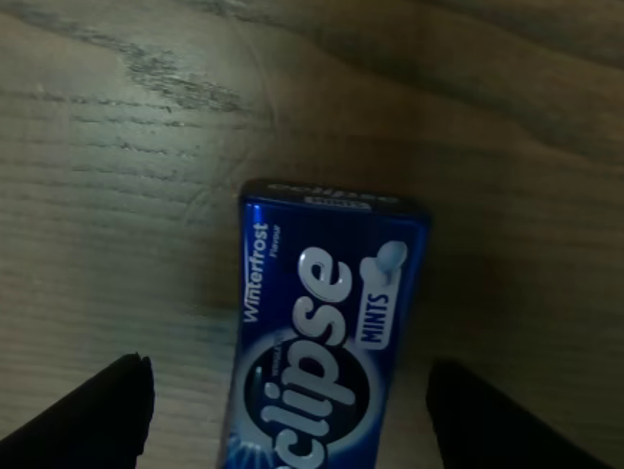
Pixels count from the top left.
**Question:** How much should the claw move across and up or down to aim at the blue mint box at <321, 340>? Report lengths in millimeters. Count right and down as positive.
**Answer:** (5, -6)

**Question:** How far is the blue mint box at <321, 340> from me, looking through this camera? Report lengths in millimeters.
**Answer:** 96

